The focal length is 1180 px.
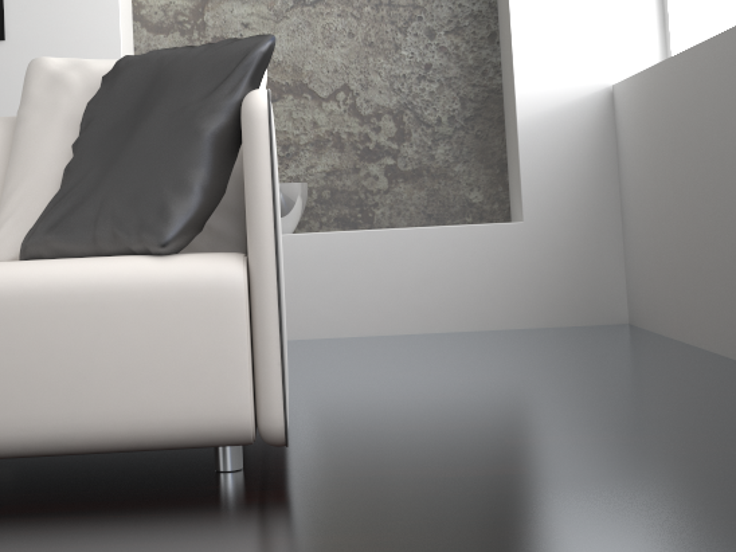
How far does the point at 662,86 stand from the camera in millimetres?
3730

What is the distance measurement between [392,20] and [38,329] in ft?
9.66

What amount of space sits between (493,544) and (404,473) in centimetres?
46

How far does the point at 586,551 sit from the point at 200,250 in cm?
112

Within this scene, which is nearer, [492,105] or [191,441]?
[191,441]

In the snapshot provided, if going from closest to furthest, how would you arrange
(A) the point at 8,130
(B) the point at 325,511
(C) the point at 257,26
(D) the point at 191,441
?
(B) the point at 325,511 < (D) the point at 191,441 < (A) the point at 8,130 < (C) the point at 257,26

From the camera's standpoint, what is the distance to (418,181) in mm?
4637

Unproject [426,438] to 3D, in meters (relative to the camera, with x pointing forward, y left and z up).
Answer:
(2.33, -0.11, -0.31)

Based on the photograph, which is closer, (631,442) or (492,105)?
(631,442)

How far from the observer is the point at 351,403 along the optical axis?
9.19 ft

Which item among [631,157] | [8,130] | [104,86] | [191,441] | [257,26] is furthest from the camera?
[257,26]

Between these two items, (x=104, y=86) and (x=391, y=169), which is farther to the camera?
(x=391, y=169)

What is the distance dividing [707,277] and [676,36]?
1.22 metres

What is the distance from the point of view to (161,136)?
2147 millimetres

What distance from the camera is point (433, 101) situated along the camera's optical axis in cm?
463

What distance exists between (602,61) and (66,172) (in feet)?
8.37

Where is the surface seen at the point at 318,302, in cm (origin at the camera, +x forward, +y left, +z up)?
(437, 18, -10)

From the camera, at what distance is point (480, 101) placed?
15.2 feet

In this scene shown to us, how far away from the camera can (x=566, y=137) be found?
4.37 meters

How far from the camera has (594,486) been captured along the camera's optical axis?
1.87 m

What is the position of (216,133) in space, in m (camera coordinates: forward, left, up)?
(2.07, 0.27, 0.25)

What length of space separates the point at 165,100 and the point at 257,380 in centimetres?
58

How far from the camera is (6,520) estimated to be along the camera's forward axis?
1.80 meters
